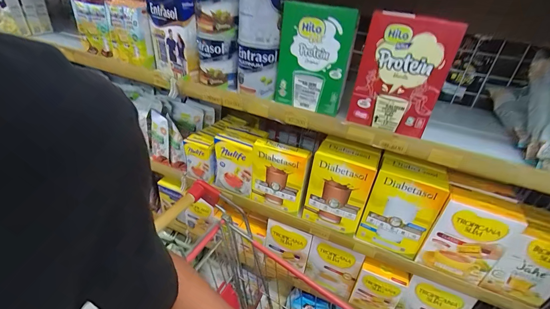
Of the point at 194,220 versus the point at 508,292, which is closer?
the point at 508,292

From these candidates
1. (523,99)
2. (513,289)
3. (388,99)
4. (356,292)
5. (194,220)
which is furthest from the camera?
(194,220)

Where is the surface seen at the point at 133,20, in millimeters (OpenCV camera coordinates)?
(-340, -320, 676)

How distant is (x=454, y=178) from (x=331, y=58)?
1.216 ft

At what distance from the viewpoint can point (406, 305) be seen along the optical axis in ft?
2.389

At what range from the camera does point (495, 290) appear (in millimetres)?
598

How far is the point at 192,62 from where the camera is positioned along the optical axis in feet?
2.214

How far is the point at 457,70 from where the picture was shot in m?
0.730

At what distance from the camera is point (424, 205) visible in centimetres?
59.2

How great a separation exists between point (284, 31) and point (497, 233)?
1.866 feet

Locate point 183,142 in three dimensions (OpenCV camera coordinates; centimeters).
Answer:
(-25.5, -3.4, 78.7)

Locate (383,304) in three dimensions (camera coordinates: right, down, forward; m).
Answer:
(0.286, 0.395, 0.743)

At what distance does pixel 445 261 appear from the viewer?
61.4cm

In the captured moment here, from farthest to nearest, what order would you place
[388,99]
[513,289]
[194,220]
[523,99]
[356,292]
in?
[194,220] > [356,292] > [523,99] > [513,289] > [388,99]

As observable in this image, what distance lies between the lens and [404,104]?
50.8cm

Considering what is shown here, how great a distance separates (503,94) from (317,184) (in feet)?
1.613

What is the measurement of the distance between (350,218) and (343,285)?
0.236 m

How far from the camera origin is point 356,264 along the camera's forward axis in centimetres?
73.7

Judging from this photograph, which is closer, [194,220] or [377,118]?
[377,118]

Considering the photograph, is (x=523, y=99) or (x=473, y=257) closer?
(x=473, y=257)

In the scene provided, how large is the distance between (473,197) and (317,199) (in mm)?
321

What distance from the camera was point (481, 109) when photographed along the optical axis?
74.3cm

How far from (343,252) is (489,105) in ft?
1.764
